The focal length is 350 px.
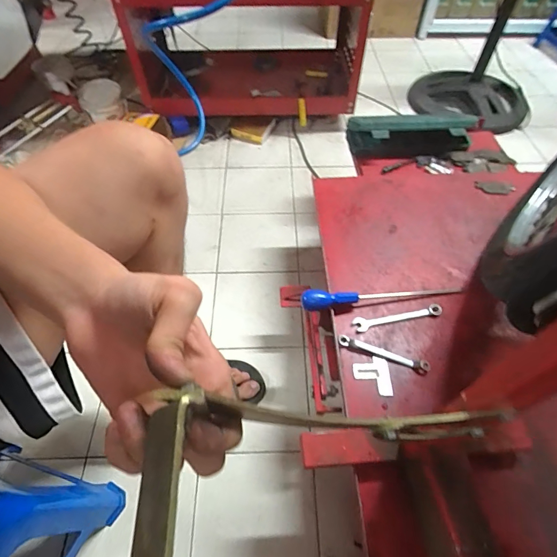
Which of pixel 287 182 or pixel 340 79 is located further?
pixel 340 79

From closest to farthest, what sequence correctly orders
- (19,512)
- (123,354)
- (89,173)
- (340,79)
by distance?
(123,354) → (89,173) → (19,512) → (340,79)

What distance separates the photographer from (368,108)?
1.24 meters

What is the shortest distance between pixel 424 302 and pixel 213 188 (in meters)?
0.69

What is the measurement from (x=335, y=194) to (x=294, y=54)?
77.0 cm

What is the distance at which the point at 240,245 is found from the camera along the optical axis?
914mm

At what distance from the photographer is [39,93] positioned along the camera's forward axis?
1.18 m

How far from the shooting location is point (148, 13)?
38.40 inches

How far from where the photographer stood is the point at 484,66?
43.22 inches

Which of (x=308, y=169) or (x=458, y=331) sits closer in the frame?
(x=458, y=331)

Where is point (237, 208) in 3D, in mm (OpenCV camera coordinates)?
(-112, -192, 972)

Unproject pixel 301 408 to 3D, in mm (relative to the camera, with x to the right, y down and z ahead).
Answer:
(43, 245, 665)

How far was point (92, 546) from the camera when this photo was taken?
0.56 metres

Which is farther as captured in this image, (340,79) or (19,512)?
(340,79)

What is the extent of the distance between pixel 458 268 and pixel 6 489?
72.0 centimetres

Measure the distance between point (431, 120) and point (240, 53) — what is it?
0.81 metres

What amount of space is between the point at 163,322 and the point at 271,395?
0.55m

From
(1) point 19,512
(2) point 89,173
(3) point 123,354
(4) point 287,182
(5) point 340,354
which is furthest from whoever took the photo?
(4) point 287,182

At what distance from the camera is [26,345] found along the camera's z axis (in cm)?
33.6

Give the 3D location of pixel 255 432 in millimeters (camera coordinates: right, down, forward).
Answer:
(-43, 282, 649)

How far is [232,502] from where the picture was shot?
0.59 m

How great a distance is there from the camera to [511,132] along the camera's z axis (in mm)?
1096

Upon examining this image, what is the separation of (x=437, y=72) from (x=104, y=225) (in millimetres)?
1328
